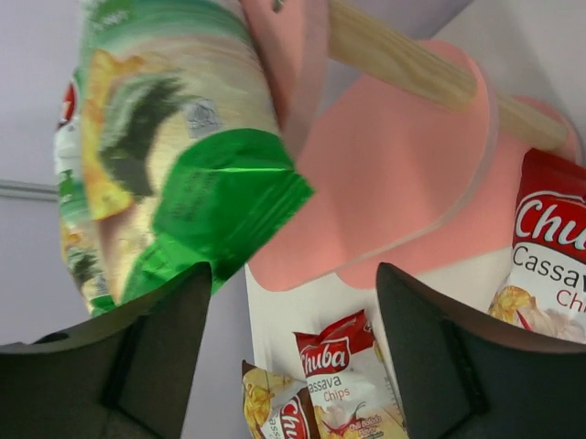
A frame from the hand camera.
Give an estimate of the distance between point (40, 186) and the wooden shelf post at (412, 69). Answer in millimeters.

approximately 854 mm

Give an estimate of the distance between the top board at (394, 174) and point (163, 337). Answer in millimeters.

approximately 271 mm

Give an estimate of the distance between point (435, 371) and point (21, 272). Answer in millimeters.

approximately 886 mm

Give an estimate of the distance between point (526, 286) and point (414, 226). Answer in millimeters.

approximately 123 mm

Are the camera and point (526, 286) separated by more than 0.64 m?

no

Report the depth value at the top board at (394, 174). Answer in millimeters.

approximately 326 mm

